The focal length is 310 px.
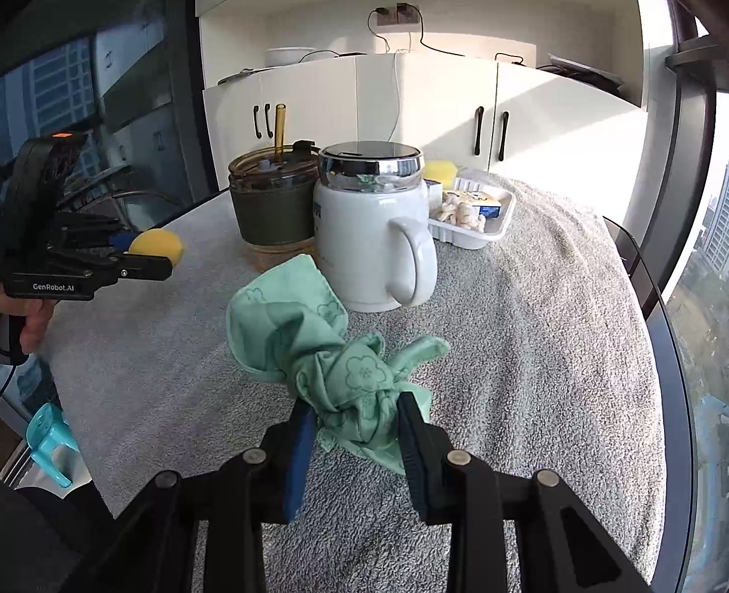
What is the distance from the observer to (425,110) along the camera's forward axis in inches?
26.54

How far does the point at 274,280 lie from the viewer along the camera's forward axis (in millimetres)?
120

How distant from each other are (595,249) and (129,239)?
56.5 cm

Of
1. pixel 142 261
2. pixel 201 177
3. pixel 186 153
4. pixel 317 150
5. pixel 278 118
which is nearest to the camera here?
pixel 142 261

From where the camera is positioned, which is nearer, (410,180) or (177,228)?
(410,180)

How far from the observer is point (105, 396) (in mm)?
168

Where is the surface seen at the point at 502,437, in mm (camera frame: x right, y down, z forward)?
(83, 82, 153)

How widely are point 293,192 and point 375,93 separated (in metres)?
0.687

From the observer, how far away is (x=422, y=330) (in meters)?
0.226

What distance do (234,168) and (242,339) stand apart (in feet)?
0.600

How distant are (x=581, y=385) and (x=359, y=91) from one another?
0.864 metres

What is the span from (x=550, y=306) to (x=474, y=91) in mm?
616

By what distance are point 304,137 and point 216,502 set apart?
1.038 metres

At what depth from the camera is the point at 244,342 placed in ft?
0.375

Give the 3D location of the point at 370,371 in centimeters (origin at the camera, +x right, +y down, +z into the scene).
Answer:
(0.2, 2.6, 10.5)

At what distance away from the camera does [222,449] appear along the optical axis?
0.149 meters

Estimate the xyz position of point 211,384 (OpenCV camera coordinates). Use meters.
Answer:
(-0.107, 0.060, 0.187)

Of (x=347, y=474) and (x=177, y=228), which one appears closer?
(x=347, y=474)

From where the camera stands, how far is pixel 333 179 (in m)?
0.192

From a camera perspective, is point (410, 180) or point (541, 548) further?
point (410, 180)

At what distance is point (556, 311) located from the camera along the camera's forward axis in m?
0.243

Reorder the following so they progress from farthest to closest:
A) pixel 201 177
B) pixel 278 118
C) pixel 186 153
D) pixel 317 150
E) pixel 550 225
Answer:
pixel 201 177 → pixel 186 153 → pixel 550 225 → pixel 317 150 → pixel 278 118

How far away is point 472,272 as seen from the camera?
0.945 feet
